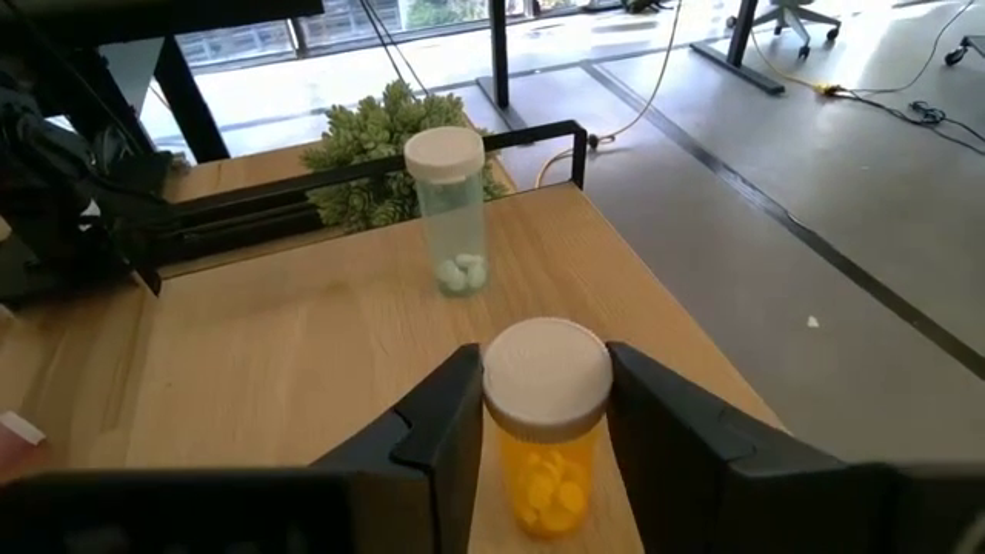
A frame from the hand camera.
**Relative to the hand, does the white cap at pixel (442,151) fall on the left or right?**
Left.

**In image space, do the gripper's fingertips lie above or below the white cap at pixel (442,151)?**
Below.

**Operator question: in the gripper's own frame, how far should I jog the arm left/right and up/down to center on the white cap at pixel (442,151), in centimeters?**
3.1 centimeters left / 3.7 centimeters up.

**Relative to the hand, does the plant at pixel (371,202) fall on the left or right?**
Left.

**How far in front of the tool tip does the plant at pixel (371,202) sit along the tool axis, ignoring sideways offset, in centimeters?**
~24.6 centimeters.

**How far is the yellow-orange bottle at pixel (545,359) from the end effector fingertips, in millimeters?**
~9 millimeters.

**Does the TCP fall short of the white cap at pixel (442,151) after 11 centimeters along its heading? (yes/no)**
No.

